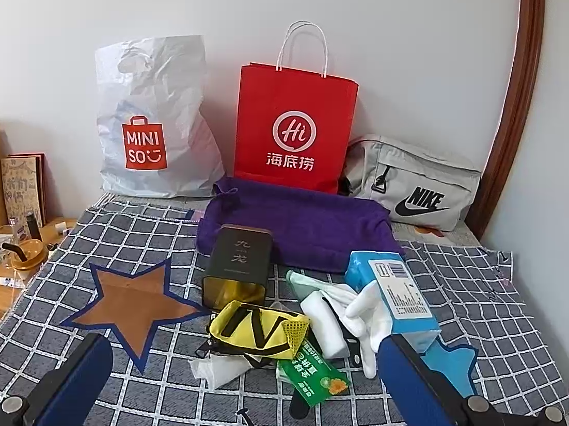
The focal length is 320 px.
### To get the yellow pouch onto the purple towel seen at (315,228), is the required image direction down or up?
Up

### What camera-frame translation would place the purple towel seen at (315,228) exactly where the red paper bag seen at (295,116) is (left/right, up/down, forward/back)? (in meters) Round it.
Left by 0.04 m, up by 0.22 m and back by 0.02 m

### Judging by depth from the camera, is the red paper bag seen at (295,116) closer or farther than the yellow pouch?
Farther

